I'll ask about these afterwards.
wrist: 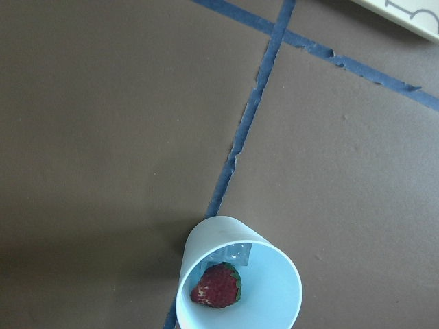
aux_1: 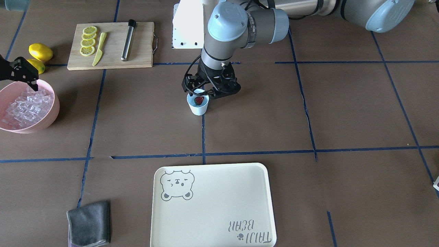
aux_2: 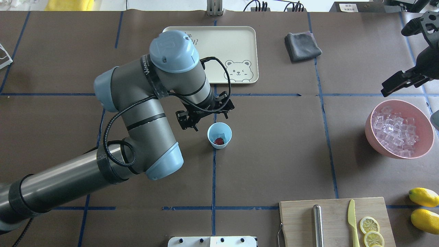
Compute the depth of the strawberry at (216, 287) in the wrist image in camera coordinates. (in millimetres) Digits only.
240
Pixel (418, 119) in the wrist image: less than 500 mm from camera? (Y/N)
Y
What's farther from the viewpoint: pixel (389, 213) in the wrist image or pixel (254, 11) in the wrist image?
pixel (389, 213) in the wrist image
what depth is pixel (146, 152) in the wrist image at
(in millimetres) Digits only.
249
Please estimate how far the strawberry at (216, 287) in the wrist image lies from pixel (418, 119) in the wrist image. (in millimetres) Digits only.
225
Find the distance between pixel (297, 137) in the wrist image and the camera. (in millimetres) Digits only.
266
